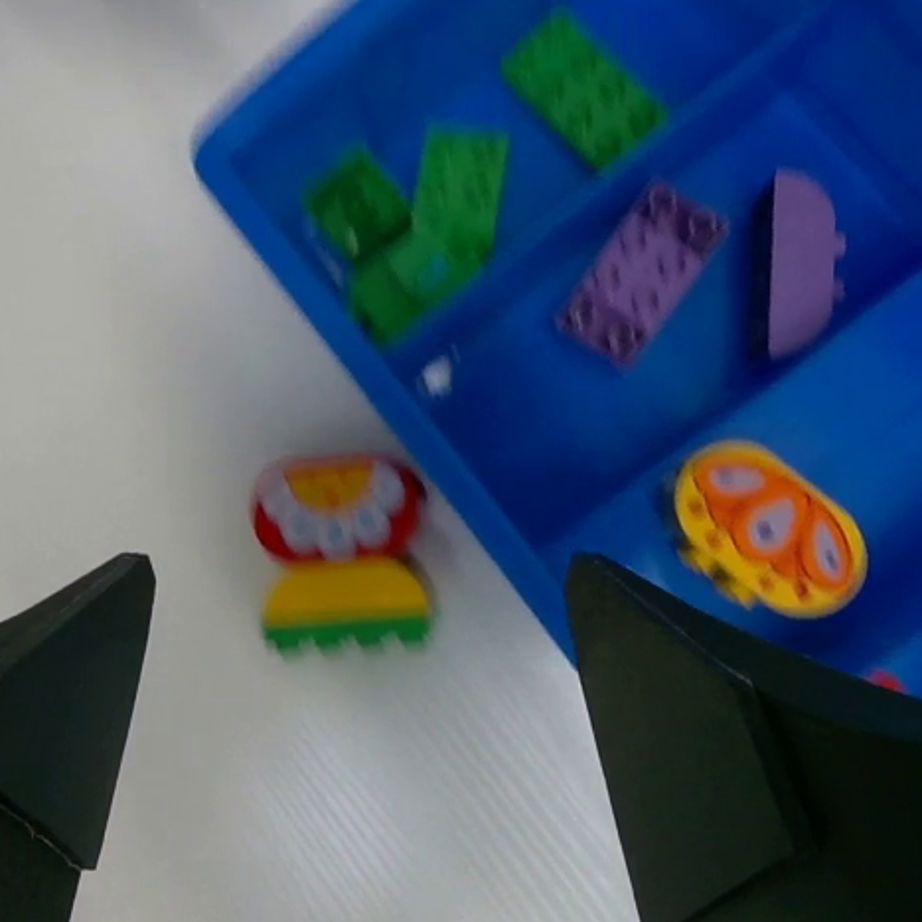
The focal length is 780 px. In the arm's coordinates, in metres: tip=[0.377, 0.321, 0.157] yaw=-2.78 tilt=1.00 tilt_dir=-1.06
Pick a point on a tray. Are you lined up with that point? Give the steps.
Tray: at (318, 93)
Going straight down, the gripper lands at: (453, 567)
Error right in the image ≈ -0.032 m
Error up in the image ≈ 0.154 m
Image right, in the arm's axes = (cos(yaw), sin(yaw)) = (cos(-2.78), sin(-2.78)) = (-0.935, -0.354)
Image up, in the arm's axes = (-sin(yaw), cos(yaw)) = (0.354, -0.935)
Move = error right × image right + error up × image up = -0.032 × (-0.935, -0.354) + 0.154 × (0.354, -0.935) = (0.084, -0.133) m
Target = tip + move = (0.377, 0.321) + (0.084, -0.133) = (0.461, 0.188) m
Length of the move = √(0.084² + (-0.133)²) = 0.157 m
Lined up (within 0.02 m)? 0.157 ≥ 0.02, so no
